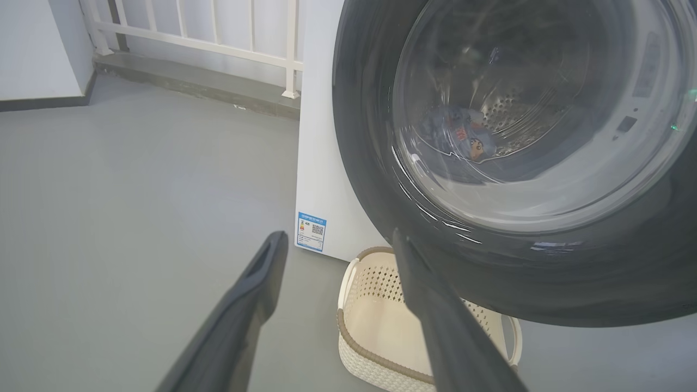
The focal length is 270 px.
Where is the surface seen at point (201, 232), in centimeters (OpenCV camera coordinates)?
(-36.4, 10.7, 65.9)

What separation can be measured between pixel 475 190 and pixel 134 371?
644mm

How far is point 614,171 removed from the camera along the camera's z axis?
38.8cm

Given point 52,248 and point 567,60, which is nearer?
point 567,60

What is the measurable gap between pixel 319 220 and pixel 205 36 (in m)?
1.106

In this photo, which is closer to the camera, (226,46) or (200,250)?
(200,250)

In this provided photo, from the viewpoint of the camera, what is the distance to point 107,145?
0.890m

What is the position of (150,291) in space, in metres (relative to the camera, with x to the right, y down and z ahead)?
(-0.396, 0.204, 0.521)

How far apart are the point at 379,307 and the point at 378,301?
1.3 cm

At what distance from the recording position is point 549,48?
0.363 meters

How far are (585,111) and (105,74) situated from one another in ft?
6.428

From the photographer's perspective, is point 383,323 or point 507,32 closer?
point 507,32

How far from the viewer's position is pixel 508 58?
0.399m

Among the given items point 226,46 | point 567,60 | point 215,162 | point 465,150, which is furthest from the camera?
point 226,46

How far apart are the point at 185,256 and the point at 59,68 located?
111.4 centimetres

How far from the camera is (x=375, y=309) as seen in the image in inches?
22.44

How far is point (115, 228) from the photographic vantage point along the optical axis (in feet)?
2.061

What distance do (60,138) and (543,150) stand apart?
4.598 feet

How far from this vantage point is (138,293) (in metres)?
0.512

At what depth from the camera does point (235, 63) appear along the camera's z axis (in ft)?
4.145

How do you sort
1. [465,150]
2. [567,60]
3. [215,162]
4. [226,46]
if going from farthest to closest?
[226,46] → [215,162] → [465,150] → [567,60]

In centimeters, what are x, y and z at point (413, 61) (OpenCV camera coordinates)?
(9.7, -18.9, 39.1)

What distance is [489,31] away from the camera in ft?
1.238
